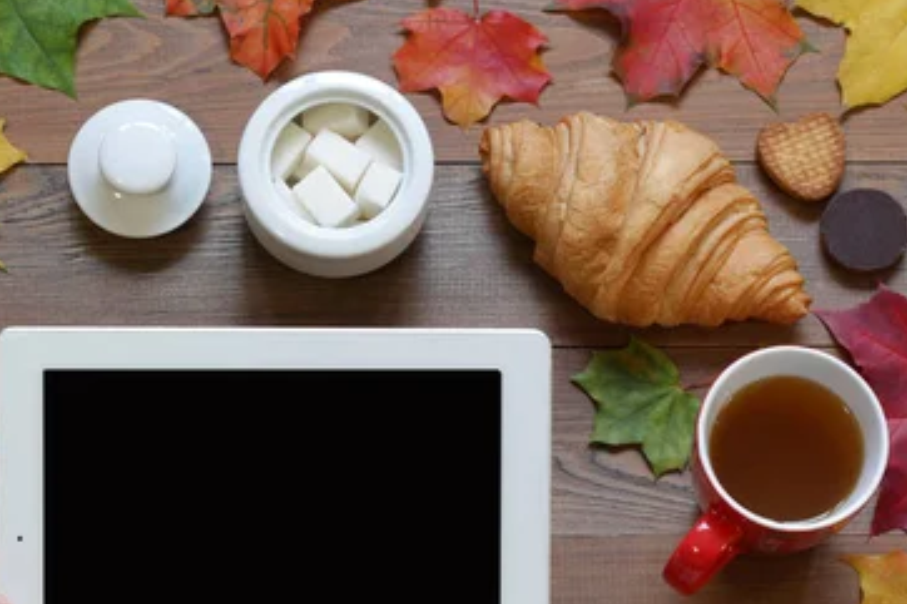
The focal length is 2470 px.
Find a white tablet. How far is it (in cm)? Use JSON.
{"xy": [271, 525], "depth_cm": 102.0}
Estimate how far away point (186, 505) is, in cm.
101.7
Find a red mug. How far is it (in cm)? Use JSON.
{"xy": [747, 525], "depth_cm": 102.8}
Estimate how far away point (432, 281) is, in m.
1.100
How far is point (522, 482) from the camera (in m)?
1.017
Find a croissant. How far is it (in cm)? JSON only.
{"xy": [642, 221], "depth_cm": 105.9}
